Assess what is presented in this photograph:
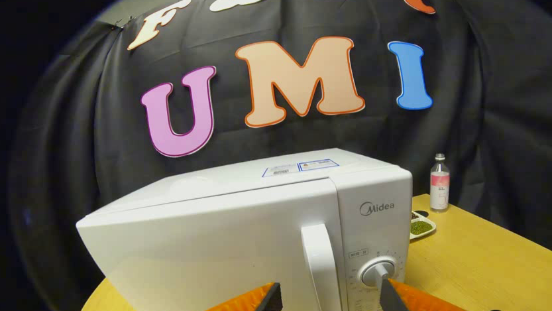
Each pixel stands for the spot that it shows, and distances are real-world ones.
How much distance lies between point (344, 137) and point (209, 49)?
54.0 cm

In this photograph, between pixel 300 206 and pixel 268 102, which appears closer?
pixel 300 206

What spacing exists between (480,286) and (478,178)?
640 millimetres

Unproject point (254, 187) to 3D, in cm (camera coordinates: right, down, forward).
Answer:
(-1.8, 2.9, 17.5)

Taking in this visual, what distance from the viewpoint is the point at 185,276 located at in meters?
0.17

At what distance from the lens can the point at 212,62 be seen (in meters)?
0.58

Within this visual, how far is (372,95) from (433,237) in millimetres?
474

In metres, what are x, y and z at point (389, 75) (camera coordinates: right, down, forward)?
(0.328, -0.300, 0.552)

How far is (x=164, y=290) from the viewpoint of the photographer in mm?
174

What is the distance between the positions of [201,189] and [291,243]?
11.3cm

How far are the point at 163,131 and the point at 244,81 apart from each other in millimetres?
304

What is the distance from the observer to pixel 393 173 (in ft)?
0.50

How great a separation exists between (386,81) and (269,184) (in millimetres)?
583

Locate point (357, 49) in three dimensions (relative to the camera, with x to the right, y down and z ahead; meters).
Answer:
(0.221, -0.386, 0.547)

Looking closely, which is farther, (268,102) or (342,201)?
(268,102)

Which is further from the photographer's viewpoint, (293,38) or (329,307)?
(293,38)

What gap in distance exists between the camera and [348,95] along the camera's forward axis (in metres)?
0.56

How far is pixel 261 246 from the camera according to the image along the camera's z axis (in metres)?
0.16

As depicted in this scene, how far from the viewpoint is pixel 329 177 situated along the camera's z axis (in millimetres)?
166

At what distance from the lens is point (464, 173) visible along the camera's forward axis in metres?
0.57

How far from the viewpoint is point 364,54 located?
0.55 meters
